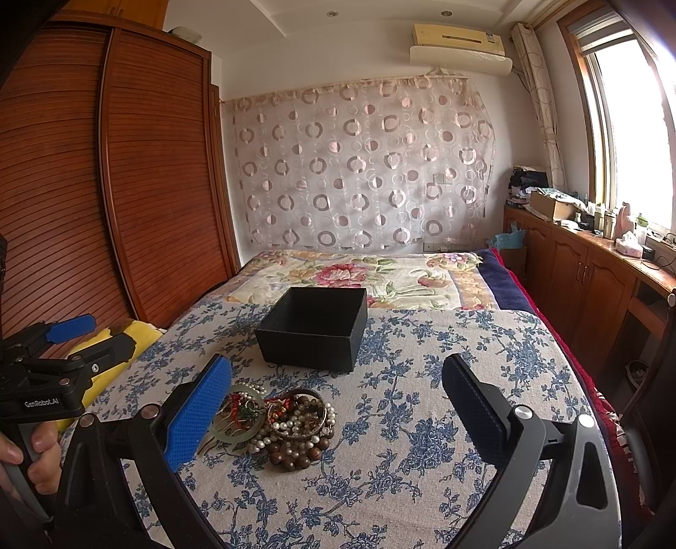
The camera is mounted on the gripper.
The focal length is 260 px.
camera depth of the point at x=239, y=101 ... 1.8 m
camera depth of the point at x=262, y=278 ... 1.3 m
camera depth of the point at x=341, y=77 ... 1.7 m
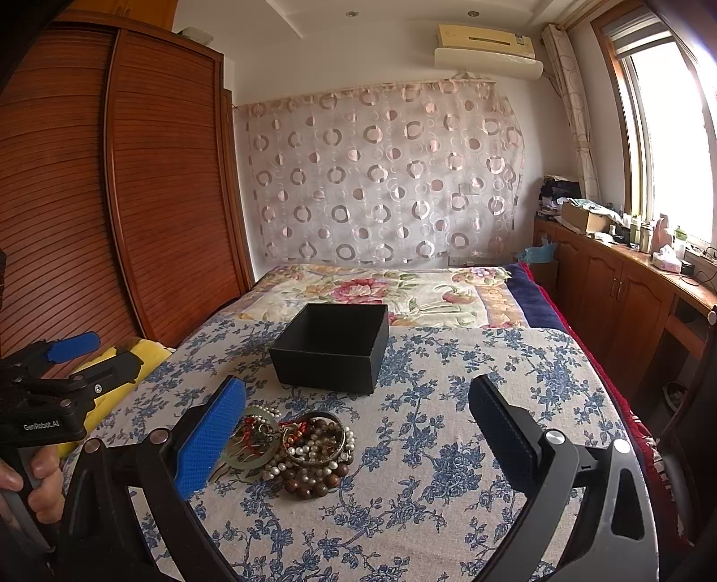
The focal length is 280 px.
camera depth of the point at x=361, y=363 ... 0.3 m
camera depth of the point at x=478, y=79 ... 1.5 m
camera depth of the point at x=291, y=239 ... 2.3 m
